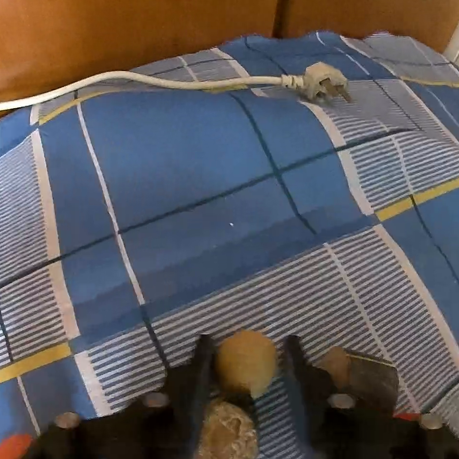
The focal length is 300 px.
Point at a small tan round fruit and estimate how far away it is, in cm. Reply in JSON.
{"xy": [245, 366], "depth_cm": 10.0}
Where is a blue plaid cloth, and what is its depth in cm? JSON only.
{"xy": [201, 180], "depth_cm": 15.8}
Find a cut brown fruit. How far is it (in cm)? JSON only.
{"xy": [222, 446], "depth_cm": 9.1}
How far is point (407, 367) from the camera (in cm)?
12.9
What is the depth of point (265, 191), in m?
0.160
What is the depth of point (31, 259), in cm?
13.1
